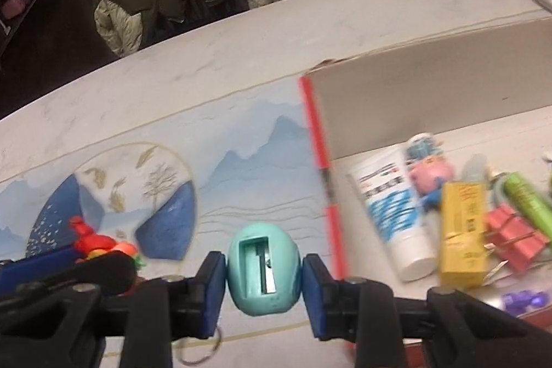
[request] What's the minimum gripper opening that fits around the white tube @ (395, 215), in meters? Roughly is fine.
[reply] 0.04 meters
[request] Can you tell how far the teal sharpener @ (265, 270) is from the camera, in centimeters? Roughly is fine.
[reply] 14 centimeters
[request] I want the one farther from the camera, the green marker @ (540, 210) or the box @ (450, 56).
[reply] the box
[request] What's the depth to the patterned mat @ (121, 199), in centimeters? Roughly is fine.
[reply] 45 centimeters
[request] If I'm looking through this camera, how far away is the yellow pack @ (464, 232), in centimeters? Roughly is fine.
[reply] 26 centimeters
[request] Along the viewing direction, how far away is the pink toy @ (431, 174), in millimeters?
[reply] 315 millimeters
